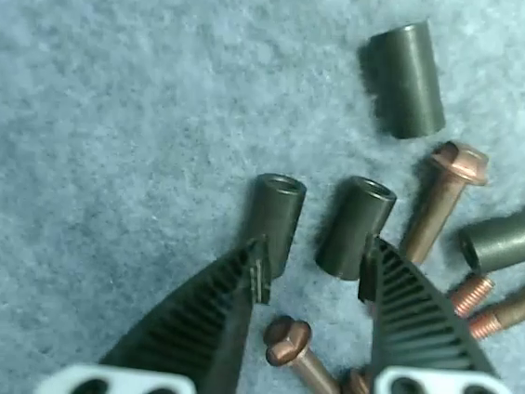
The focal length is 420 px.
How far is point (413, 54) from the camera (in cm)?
12.7
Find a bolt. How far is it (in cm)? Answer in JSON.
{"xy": [463, 165], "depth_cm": 13.7}
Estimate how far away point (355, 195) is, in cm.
14.0
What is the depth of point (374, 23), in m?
0.139
